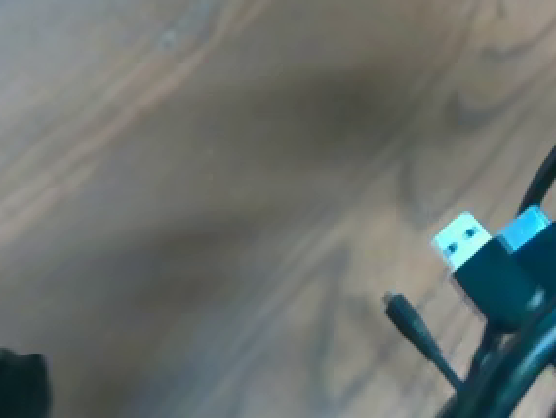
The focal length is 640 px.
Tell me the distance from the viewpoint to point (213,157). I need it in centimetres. About 46.5 cm.
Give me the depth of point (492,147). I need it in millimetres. Somewhere near 456 mm.
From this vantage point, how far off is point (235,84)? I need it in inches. It's roughly 19.7 in from the lens.
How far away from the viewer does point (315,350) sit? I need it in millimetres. It's about 385 mm away.
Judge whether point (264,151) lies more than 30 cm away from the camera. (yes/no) Yes.
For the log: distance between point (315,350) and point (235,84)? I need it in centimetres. roughly 22.3 cm
